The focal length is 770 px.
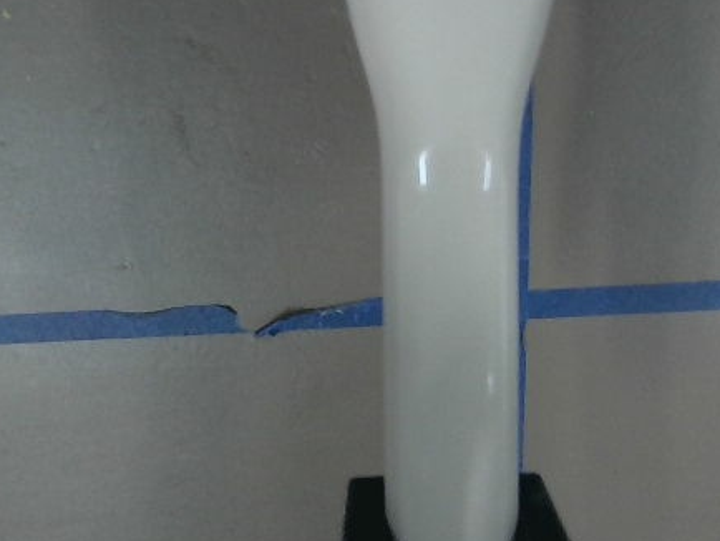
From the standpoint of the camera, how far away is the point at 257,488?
26.3cm

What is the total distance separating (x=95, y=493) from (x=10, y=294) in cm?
7.6

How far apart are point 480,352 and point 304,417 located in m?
0.128

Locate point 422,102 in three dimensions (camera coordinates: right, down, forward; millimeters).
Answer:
(11, -29, 129)

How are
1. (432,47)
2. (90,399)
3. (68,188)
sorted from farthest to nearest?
(90,399) > (68,188) > (432,47)

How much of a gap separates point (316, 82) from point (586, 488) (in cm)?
16.3

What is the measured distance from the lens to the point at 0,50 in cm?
20.4

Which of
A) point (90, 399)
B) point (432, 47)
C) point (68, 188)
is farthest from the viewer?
point (90, 399)

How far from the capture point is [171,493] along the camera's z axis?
26.4 centimetres

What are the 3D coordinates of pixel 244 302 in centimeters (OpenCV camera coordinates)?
(-3.5, 1.0, 23.4)

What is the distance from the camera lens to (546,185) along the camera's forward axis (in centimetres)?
21.7

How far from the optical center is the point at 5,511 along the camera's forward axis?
0.267 metres

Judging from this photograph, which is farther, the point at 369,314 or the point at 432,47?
the point at 369,314

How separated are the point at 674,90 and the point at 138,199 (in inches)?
6.00

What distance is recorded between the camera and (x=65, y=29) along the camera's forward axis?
20.2 centimetres

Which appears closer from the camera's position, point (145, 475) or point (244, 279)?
point (244, 279)

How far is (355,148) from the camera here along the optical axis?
0.214 m

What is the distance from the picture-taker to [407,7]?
12.6cm

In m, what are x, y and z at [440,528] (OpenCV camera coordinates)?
(0.014, 0.045, 0.135)

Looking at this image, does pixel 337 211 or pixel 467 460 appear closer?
pixel 467 460

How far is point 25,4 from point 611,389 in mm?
203

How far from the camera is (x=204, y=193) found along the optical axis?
220mm

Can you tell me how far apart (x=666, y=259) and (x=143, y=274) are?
155 millimetres
